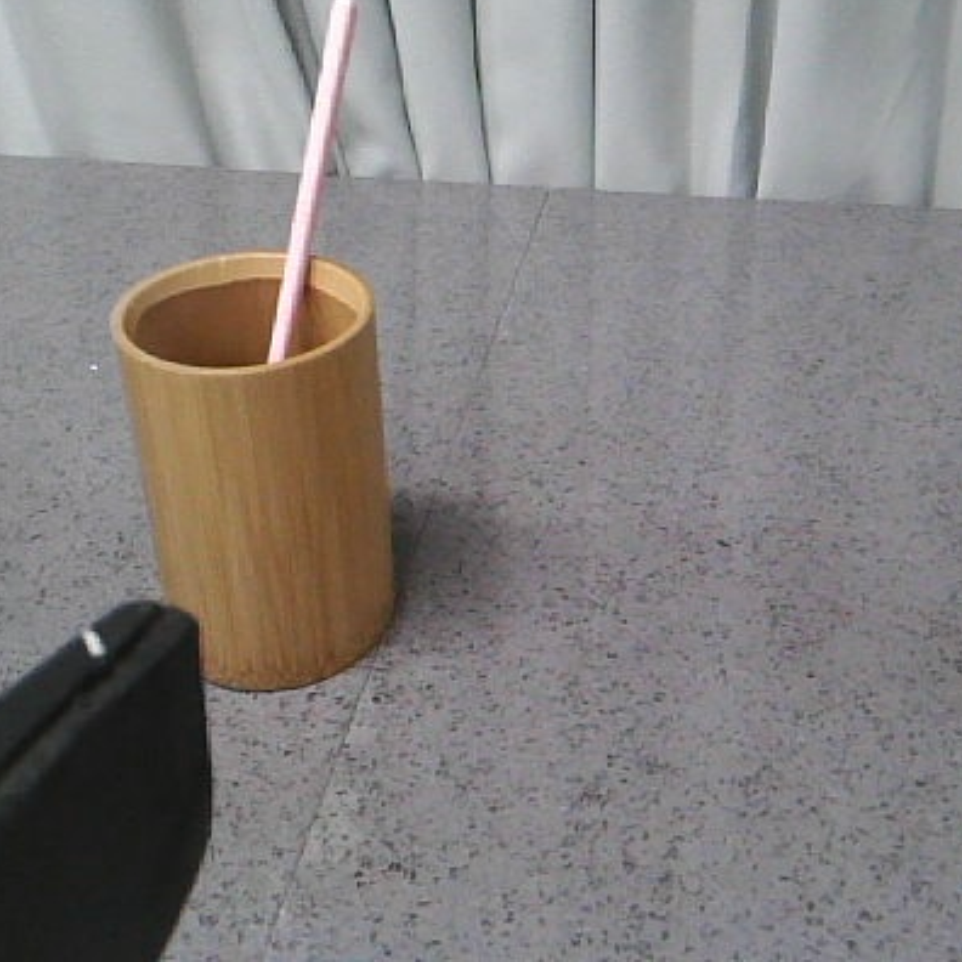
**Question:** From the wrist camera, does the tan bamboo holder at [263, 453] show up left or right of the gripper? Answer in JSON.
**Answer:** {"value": "left"}

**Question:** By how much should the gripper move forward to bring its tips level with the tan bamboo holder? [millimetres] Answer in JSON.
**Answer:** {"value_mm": 234}

